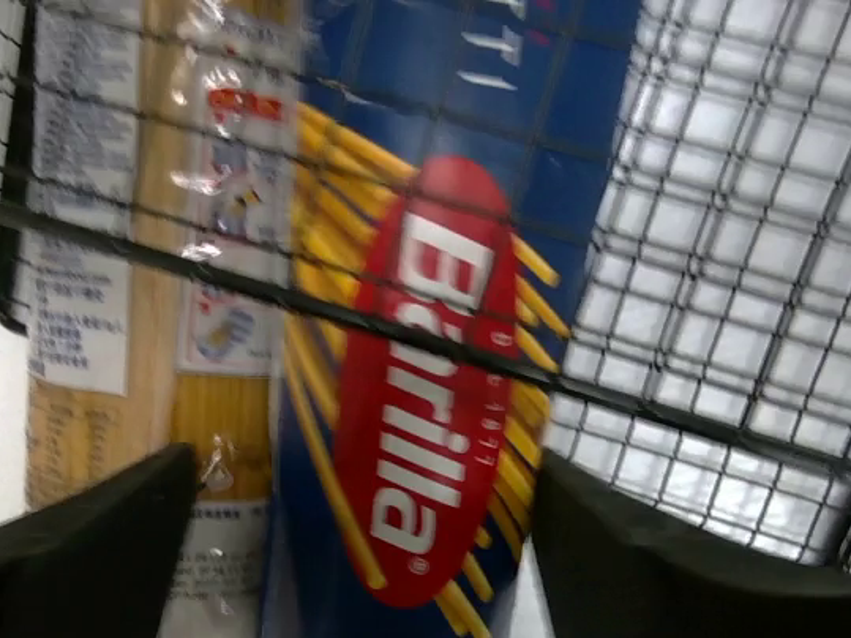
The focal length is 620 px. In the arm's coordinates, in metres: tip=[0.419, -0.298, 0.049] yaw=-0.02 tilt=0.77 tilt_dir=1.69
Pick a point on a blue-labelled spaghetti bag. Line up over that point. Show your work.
Blue-labelled spaghetti bag: pixel (452, 174)
Spot straight below the gripper: (352, 455)
Offset right in the picture: about 0.024 m
Offset up in the picture: about 0.059 m
Picture right, in the arm's axes = (cos(yaw), sin(yaw)) = (cos(-0.02), sin(-0.02)) = (1.000, -0.020)
Picture up, in the arm's axes = (-sin(yaw), cos(yaw)) = (0.020, 1.000)
Move = offset right * picture right + offset up * picture up = 0.024 * (1.000, -0.020) + 0.059 * (0.020, 1.000) = (0.025, 0.059) m
New position = tip + move = (0.419, -0.298) + (0.025, 0.059) = (0.444, -0.239) m
Length of the move = sqrt(0.025^2 + 0.059^2) = 0.064 m
Lined up before moving (within 0.02 m)? 0.064 >= 0.02, so no
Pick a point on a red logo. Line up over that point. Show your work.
Red logo: pixel (420, 435)
Spot straight below the gripper: (352, 455)
Offset right in the picture: about 0.019 m
Offset up in the picture: about 0.011 m
Picture right, in the arm's axes = (cos(yaw), sin(yaw)) = (cos(-0.02), sin(-0.02)) = (1.000, -0.020)
Picture up, in the arm's axes = (-sin(yaw), cos(yaw)) = (0.020, 1.000)
Move = offset right * picture right + offset up * picture up = 0.019 * (1.000, -0.020) + 0.011 * (0.020, 1.000) = (0.019, 0.011) m
New position = tip + move = (0.419, -0.298) + (0.019, 0.011) = (0.438, -0.287) m
Length of the move = sqrt(0.019^2 + 0.011^2) = 0.022 m
Lined up before moving (within 0.02 m)? 0.022 >= 0.02, so no
